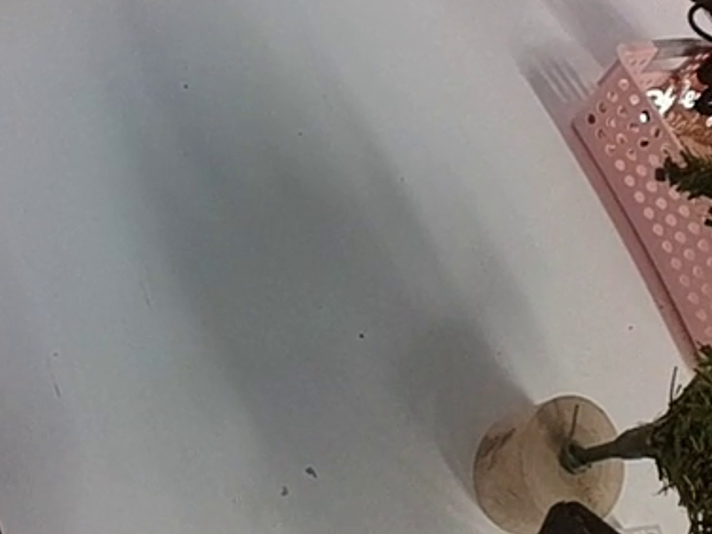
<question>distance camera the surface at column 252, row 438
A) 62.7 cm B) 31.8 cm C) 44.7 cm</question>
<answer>B) 31.8 cm</answer>
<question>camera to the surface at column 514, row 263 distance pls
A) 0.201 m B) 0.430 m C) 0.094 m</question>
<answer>B) 0.430 m</answer>
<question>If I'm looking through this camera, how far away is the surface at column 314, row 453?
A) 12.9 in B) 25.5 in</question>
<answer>A) 12.9 in</answer>
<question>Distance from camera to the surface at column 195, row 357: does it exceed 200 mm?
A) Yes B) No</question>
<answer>A) Yes</answer>
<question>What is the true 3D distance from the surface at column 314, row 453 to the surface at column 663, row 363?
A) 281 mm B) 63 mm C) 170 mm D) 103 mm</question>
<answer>A) 281 mm</answer>
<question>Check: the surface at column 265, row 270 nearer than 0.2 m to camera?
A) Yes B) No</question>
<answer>B) No</answer>
